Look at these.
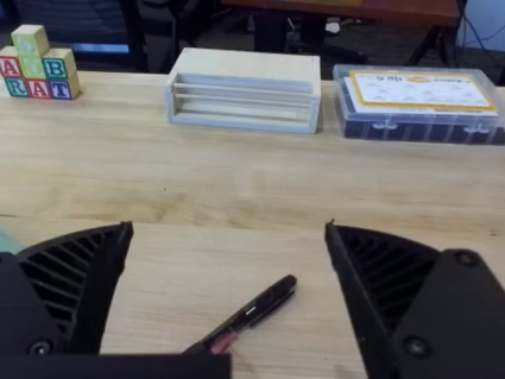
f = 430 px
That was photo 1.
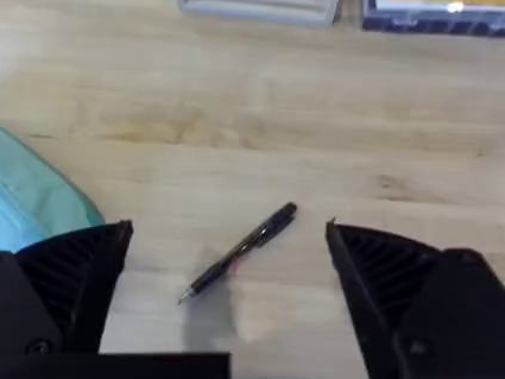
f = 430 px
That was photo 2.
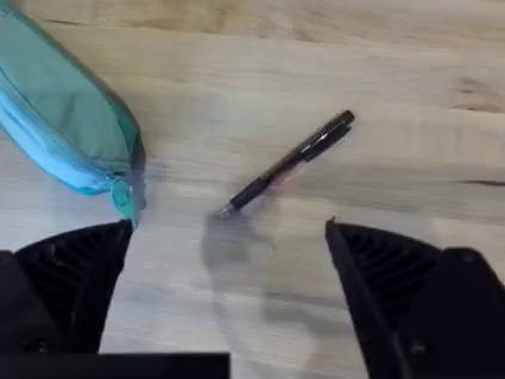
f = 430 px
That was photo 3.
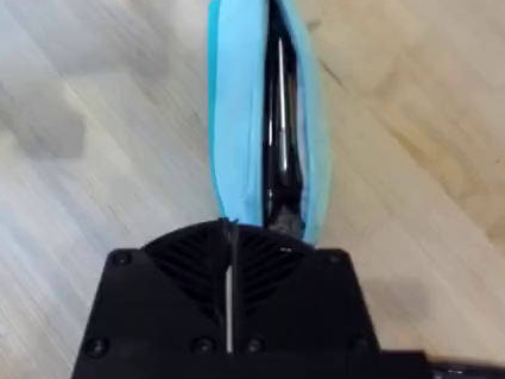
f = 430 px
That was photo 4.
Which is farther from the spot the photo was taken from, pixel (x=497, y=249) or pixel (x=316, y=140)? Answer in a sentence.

Of the two, pixel (x=497, y=249) and pixel (x=316, y=140), the farther is pixel (x=497, y=249).

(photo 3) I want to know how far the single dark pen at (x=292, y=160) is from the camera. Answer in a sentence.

The image puts the single dark pen at (x=292, y=160) at a depth of 37.4cm.

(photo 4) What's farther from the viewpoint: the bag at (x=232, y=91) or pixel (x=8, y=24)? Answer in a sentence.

For the bag at (x=232, y=91) versus pixel (x=8, y=24), the deeper object is pixel (x=8, y=24).

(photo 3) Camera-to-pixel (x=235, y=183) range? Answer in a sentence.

Looking through the camera, pixel (x=235, y=183) is about 38.5cm away.

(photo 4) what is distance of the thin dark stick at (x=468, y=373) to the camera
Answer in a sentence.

Measured from the camera, the thin dark stick at (x=468, y=373) is 33.4cm away.

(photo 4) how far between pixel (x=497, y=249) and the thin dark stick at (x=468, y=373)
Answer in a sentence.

The estimated distance from the thin dark stick at (x=468, y=373) to pixel (x=497, y=249) is 9.9cm.

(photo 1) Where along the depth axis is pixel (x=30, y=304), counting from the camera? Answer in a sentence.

The distance from the camera to pixel (x=30, y=304) is 11.7cm.

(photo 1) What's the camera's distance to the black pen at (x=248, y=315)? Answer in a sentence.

In camera coordinates, the black pen at (x=248, y=315) has a depth of 32.2cm.

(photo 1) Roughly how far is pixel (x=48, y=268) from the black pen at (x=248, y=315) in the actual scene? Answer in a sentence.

The segment joining pixel (x=48, y=268) and the black pen at (x=248, y=315) has a length of 20.5cm.

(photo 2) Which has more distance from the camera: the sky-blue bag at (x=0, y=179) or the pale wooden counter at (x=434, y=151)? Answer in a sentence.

Between the pale wooden counter at (x=434, y=151) and the sky-blue bag at (x=0, y=179), the more distant from the lens is the pale wooden counter.

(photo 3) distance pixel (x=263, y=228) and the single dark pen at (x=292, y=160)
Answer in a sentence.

The distance separating pixel (x=263, y=228) and the single dark pen at (x=292, y=160) is roughly 6.4cm.

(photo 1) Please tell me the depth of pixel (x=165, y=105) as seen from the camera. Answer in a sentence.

Along the camera's viewing axis, pixel (x=165, y=105) is 52.7cm out.

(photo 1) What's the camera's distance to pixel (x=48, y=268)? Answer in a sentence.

The camera's distance to pixel (x=48, y=268) comes out to 14.0cm.

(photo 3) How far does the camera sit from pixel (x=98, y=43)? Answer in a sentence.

Pixel (x=98, y=43) appears at a camera distance of 39.5cm.

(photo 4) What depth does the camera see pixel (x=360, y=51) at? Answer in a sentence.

Along the camera's viewing axis, pixel (x=360, y=51) is 38.5cm out.

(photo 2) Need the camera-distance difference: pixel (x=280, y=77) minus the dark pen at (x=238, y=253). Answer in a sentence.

The depth of pixel (x=280, y=77) exceeds that of the dark pen at (x=238, y=253) by 7.7cm.

